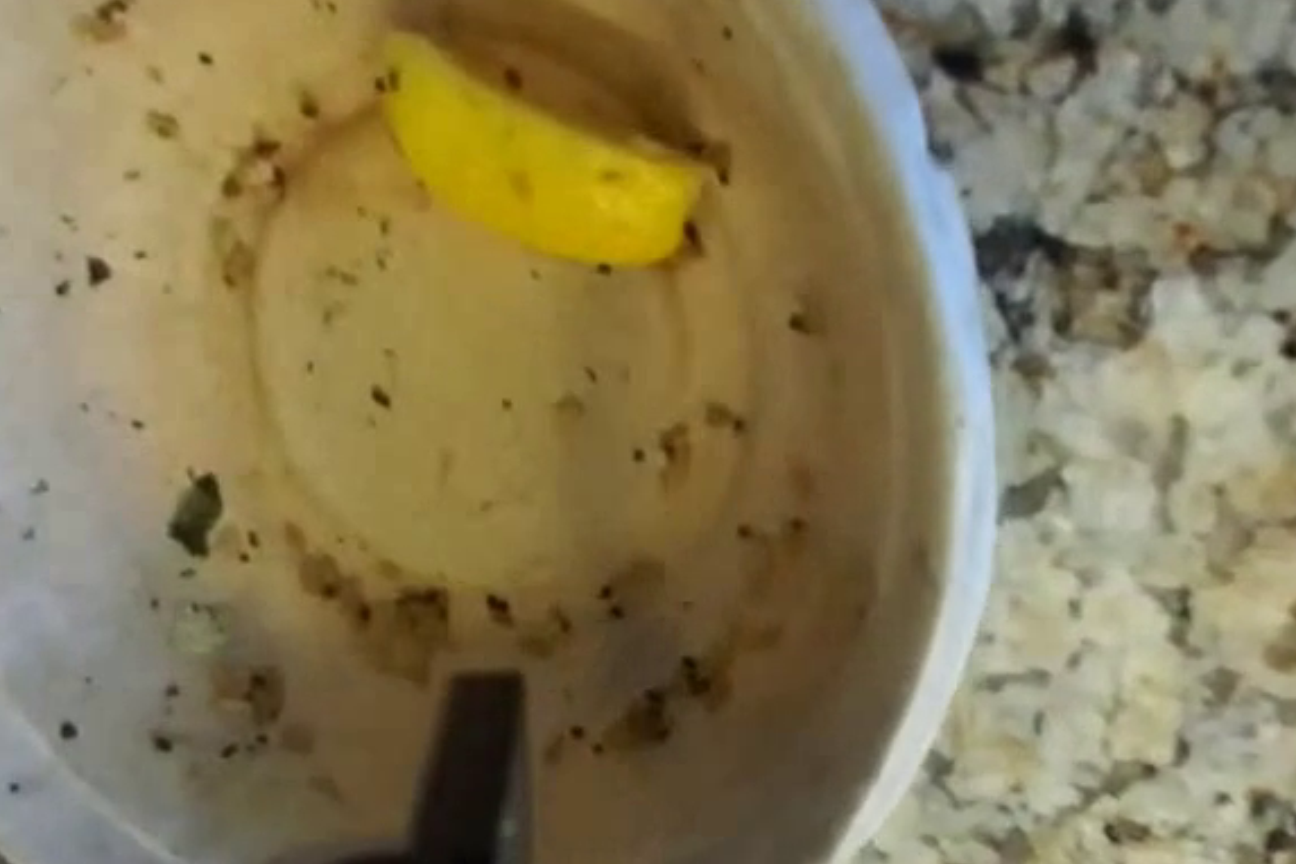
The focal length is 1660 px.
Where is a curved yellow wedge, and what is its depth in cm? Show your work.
Pixel: (541, 173)
Edge pixels: (383, 101), (683, 238)
Span in pixels = √((683 − 383)² + (238 − 101)²) = 330 px
Physical span ≈ 5.4 cm
Distance from the camera = focal length × physical span ÷ span in pixels = 1660 × 5.4 ÷ 330 = 27.2 cm
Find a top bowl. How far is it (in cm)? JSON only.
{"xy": [462, 399], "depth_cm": 29.3}
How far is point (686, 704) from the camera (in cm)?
28.1
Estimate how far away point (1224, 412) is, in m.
0.256
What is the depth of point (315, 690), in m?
0.311
